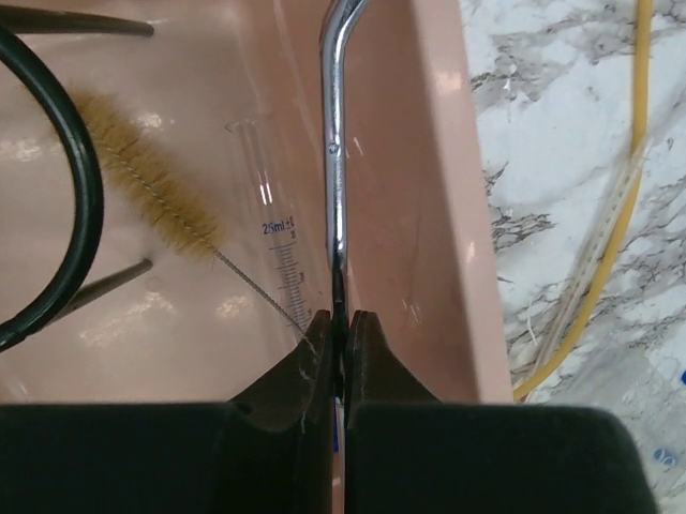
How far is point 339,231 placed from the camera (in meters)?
0.123

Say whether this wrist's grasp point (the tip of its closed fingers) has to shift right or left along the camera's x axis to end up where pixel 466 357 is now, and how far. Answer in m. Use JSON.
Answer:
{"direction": "right", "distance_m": 0.033}

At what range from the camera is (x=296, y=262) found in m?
0.245

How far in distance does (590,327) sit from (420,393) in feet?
1.000

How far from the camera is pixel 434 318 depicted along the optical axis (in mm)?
143

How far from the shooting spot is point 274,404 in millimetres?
77

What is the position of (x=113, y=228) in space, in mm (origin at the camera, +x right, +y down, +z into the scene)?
(-108, -13, 224)

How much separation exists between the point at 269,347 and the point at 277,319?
0.058ft

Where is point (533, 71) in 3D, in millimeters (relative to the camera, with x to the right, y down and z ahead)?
(110, -107, 262)

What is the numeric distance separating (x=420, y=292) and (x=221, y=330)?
141mm

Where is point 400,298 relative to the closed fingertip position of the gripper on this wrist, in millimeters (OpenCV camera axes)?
(19, -6, 19)

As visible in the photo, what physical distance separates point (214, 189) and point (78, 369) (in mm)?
115

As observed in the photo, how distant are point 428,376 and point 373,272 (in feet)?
0.161

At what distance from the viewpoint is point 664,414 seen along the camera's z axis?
1.249ft

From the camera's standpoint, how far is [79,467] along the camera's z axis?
3.2 centimetres

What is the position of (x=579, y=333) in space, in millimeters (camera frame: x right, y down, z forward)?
(174, 56, 329)

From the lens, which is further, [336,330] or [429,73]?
[336,330]

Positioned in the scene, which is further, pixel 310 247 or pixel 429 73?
pixel 310 247

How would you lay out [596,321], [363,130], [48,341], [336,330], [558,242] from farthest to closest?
[596,321]
[558,242]
[48,341]
[363,130]
[336,330]

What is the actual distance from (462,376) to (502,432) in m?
0.109

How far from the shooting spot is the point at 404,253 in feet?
0.491

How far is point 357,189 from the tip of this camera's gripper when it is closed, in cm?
5.2

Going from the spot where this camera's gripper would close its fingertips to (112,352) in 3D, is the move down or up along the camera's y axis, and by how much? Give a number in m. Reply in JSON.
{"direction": "down", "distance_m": 0.028}

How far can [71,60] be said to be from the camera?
200 mm

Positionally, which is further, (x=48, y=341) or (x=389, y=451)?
(x=48, y=341)

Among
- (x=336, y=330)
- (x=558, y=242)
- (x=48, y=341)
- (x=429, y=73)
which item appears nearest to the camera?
(x=429, y=73)

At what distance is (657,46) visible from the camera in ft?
0.917
